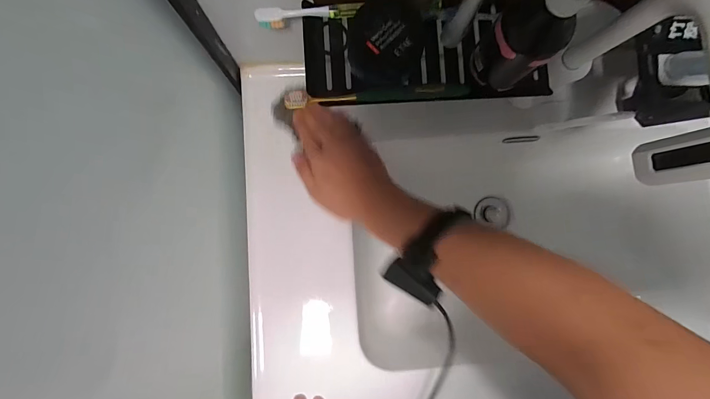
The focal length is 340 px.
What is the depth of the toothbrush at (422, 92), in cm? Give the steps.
Edge pixels: (280, 99), (467, 94)
Physical size across the view ≈ 19.1 cm
Apparent size = √((467 - 280)² + (99 - 94)²) = 187 px
Distance = focal length · physical size / apparent size = 340 · 19.1 / 187 = 34.7 cm
